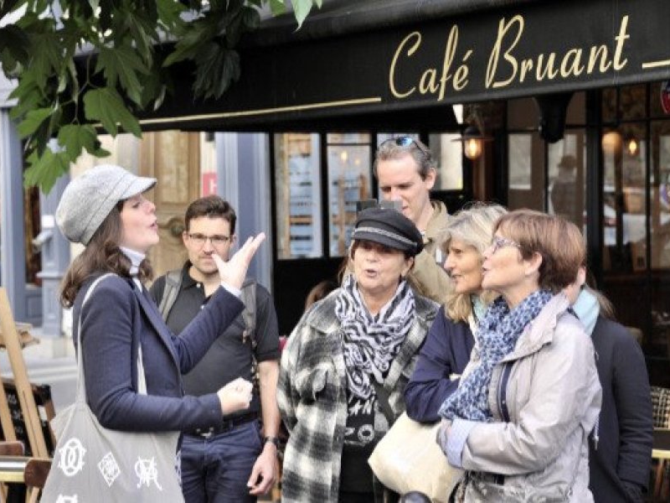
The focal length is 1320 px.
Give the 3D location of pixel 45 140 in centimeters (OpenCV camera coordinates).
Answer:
(-151, -58, 688)

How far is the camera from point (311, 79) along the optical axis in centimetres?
593

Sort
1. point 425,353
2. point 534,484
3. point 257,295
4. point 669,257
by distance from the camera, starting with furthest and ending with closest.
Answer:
point 669,257 → point 257,295 → point 425,353 → point 534,484

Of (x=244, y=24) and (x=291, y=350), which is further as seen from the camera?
(x=244, y=24)

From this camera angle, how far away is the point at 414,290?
4684 mm

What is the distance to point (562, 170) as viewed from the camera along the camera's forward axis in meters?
10.4

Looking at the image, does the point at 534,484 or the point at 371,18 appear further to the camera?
the point at 371,18

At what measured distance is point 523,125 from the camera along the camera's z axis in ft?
35.0

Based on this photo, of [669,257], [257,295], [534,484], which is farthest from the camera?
[669,257]

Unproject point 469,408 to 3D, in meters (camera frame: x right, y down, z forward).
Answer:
(0.37, 0.43, 3.63)

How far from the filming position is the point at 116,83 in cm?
692

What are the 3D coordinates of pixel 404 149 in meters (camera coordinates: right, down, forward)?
(0.26, -0.38, 4.87)

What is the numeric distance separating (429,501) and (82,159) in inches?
527

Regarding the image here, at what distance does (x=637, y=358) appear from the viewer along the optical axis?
4142mm

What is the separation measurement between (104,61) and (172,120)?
0.64 meters

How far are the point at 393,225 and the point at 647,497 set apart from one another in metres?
3.78

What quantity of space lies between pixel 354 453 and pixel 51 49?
278 centimetres

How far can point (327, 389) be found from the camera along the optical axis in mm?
4453

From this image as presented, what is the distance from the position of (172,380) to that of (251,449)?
4.20ft

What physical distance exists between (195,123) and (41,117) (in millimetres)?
917

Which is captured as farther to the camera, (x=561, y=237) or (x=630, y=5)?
(x=630, y=5)

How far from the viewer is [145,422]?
3.63 m

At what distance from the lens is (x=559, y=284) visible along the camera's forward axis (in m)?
3.67
